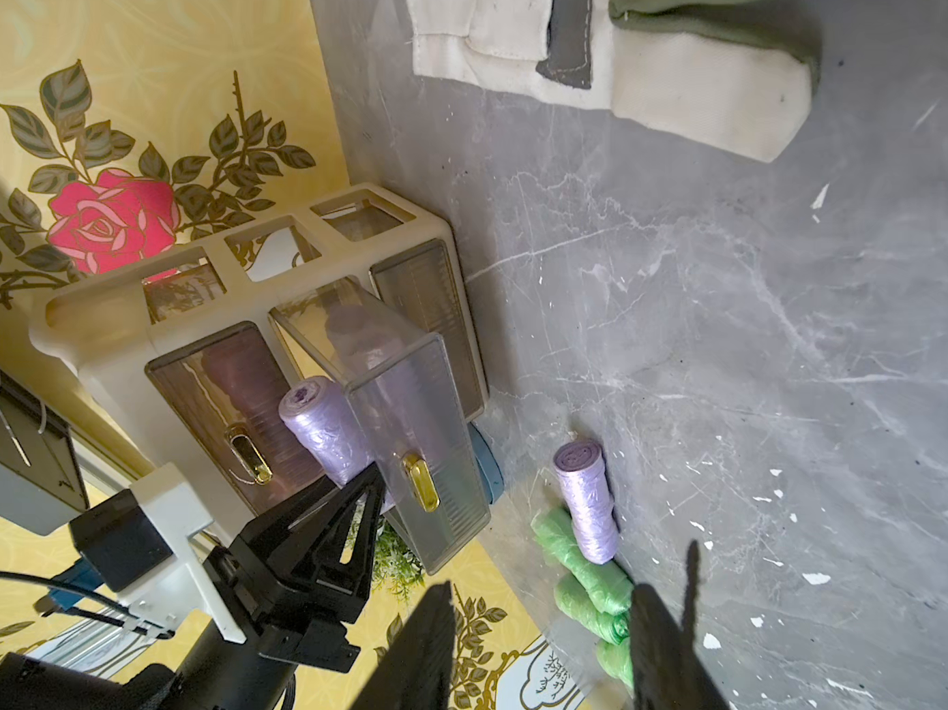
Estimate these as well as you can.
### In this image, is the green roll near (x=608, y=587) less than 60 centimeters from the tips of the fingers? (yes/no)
Yes

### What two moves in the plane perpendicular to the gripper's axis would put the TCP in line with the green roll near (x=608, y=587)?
6.8 centimeters right, 27.8 centimeters down

